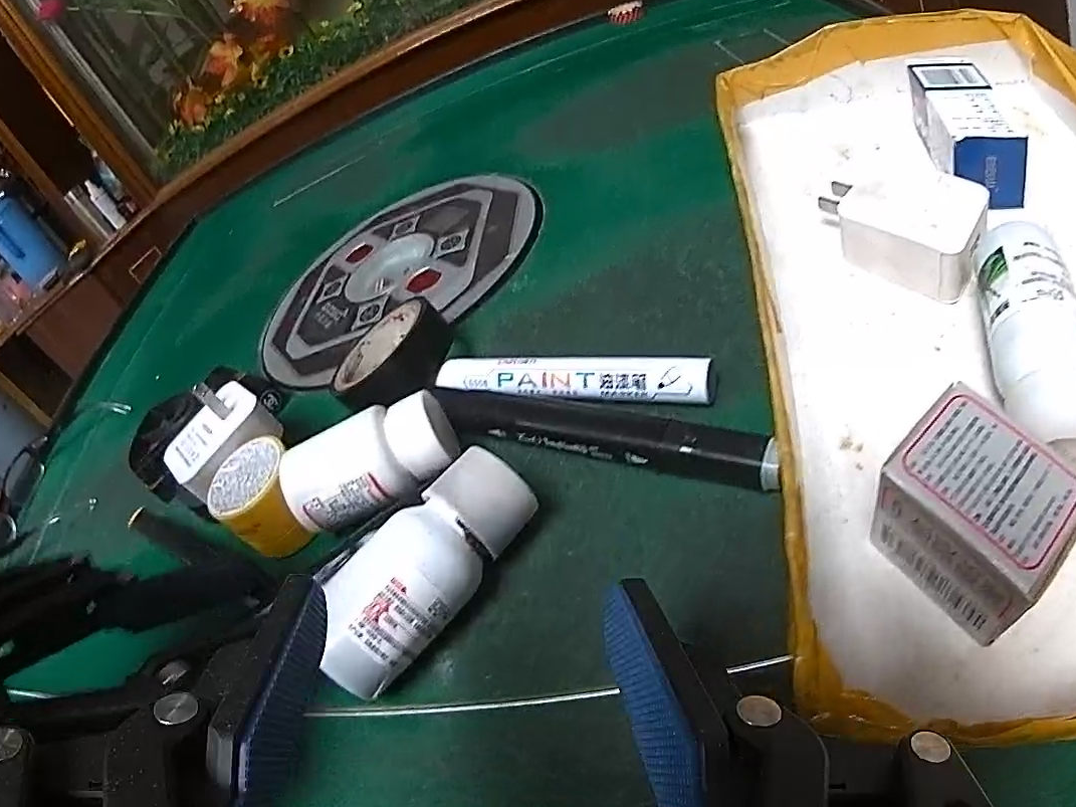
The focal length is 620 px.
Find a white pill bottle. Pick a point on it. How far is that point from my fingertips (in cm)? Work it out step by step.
Where the fingertips would meet: at (468, 616), depth ≈ 12.9 cm
White pill bottle: at (395, 595), depth ≈ 17.0 cm
Ahead = object depth − fingertip depth = 17.0 − 12.9 = 4.1 cm
Right of the fingertips ≈ -2.0 cm
Down from the fingertips ≈ 0.5 cm
Distance = √(ahead² + right² + down²) = √(4.1² + (-2.0)² + 0.5²) = 4.6 cm
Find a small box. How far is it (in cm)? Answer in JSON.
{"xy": [981, 514], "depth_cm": 9.6}
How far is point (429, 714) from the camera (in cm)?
17.3
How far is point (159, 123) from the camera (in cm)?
132.9
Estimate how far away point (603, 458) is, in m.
0.20
